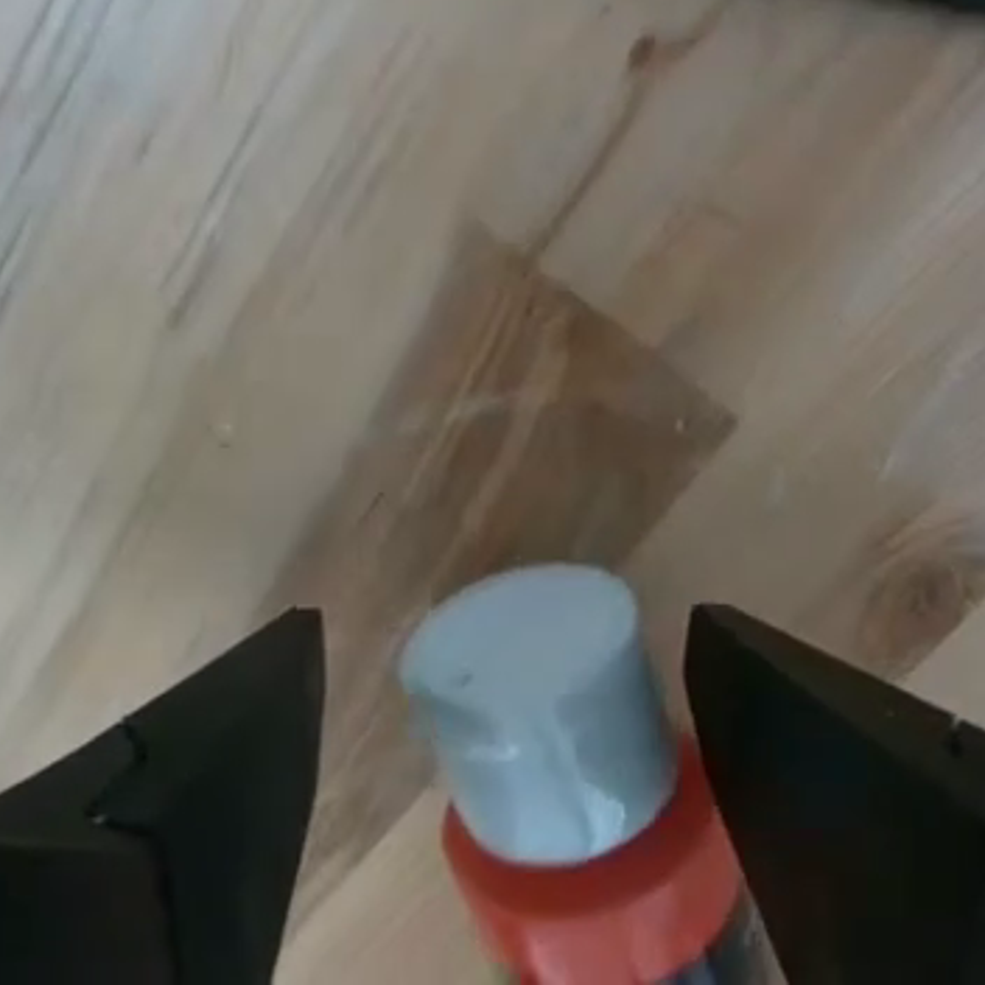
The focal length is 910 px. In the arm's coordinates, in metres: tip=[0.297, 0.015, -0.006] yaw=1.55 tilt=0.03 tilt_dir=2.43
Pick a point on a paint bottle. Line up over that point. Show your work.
Paint bottle: pixel (589, 854)
Spot straight below the gripper: (520, 647)
Offset right in the image ~ 0.006 m
Offset up in the image ~ -0.014 m
Image right, in the arm's axes = (cos(yaw), sin(yaw)) = (cos(1.55), sin(1.55)) = (0.021, 1.000)
Image up, in the arm's axes = (-sin(yaw), cos(yaw)) = (-1.000, 0.021)
Move = offset right * image right + offset up * image up = 0.006 * (0.021, 1.000) + (-0.014) * (-1.000, 0.021) = (0.014, 0.006) m
New position = tip + move = (0.297, 0.015) + (0.014, 0.006) = (0.311, 0.021) m
Distance to move = sqrt(0.014**2 + 0.006**2) = 0.015 m
Lined up before the move (within 0.02 m)? 0.015 < 0.02, so yes
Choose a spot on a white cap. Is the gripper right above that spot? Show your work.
White cap: pixel (527, 678)
Spot straight below the gripper: (520, 647)
Offset right in the image ~ -0.001 m
Offset up in the image ~ 0.005 m, after correcting for the viewing angle (in raw pixels, the point is below the landing spot)
Image right, in the arm's axes = (cos(yaw), sin(yaw)) = (cos(1.55), sin(1.55)) = (0.021, 1.000)
Image up, in the arm's axes = (-sin(yaw), cos(yaw)) = (-1.000, 0.021)
Move = offset right * image right + offset up * image up = -0.001 * (0.021, 1.000) + 0.005 * (-1.000, 0.021) = (-0.005, -0.001) m
New position = tip + move = (0.297, 0.015) + (-0.005, -0.001) = (0.292, 0.014) m
Distance to move = sqrt((-0.005)**2 + (-0.001)**2) = 0.005 m
Lined up (within 0.02 m)? 0.005 < 0.02, so yes
